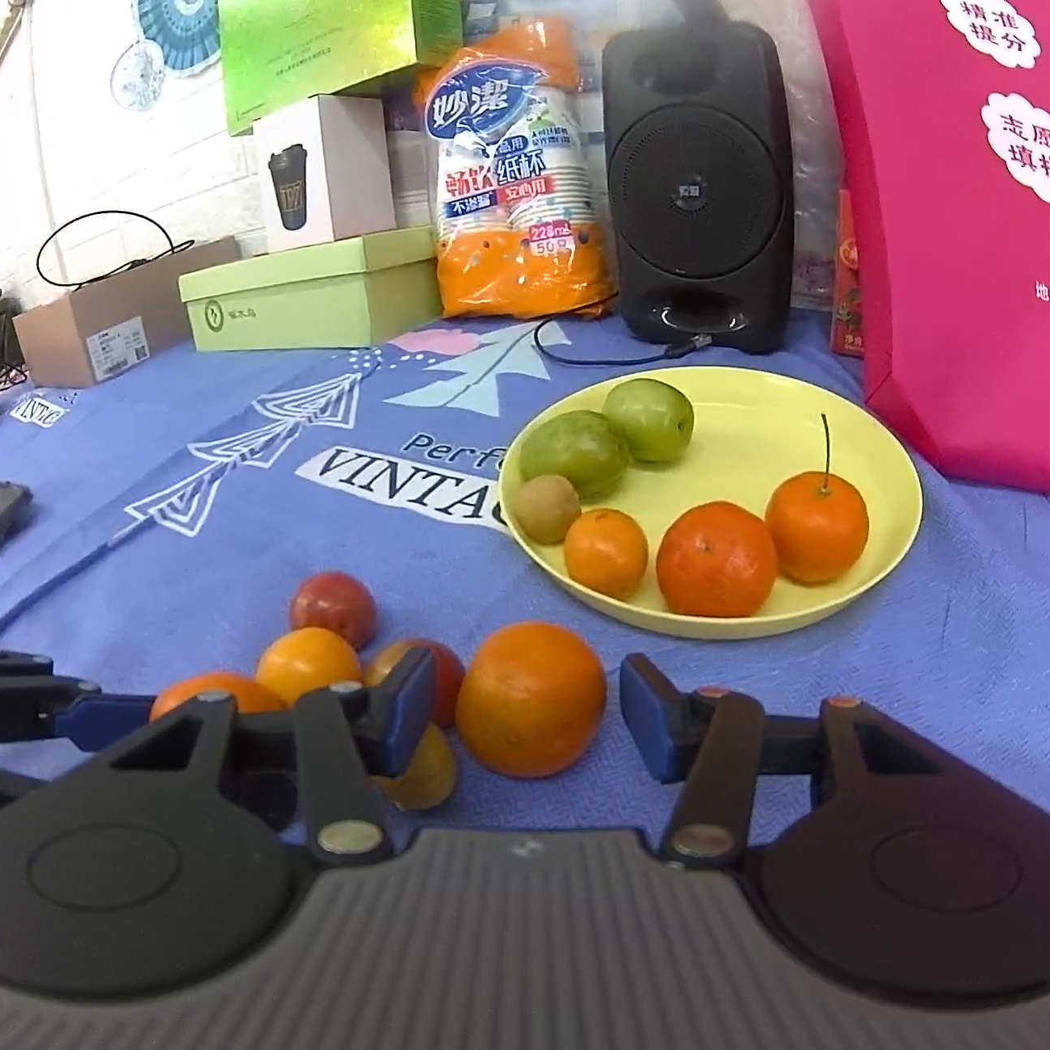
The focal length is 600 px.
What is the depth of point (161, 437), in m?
0.394
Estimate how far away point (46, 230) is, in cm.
90.4
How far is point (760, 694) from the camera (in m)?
0.170
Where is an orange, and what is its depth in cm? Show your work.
Location: (534, 694)
Endpoints: (464, 678), (599, 723)
Size in pixels = √((599 − 464)² + (723 − 678)²) = 142 px
Real size ≈ 3.7 cm
Depth = focal length × real size ÷ size in pixels = 600 × 3.7 ÷ 142 = 15.6 cm
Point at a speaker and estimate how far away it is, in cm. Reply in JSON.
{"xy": [695, 100], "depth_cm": 30.4}
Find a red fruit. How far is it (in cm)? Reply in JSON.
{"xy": [337, 603], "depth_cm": 20.1}
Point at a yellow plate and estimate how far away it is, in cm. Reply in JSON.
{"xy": [758, 431], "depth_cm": 29.0}
